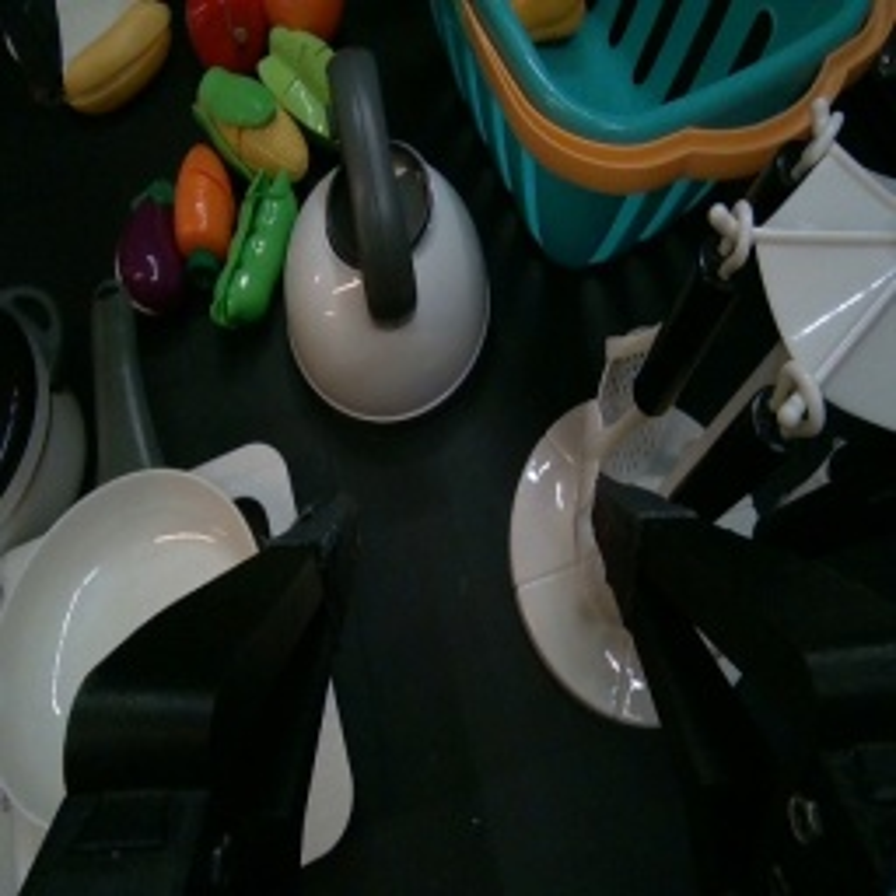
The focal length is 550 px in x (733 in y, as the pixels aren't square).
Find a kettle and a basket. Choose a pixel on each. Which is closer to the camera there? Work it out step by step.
Kettle: pixel (383, 271), depth ≈ 24.3 cm
Basket: pixel (600, 211), depth ≈ 28.1 cm
Comparison: 24.3 < 28.1
Closer to the camera: kettle
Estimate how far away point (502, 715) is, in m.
0.276
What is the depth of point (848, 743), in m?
0.071
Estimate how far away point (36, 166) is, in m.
0.387
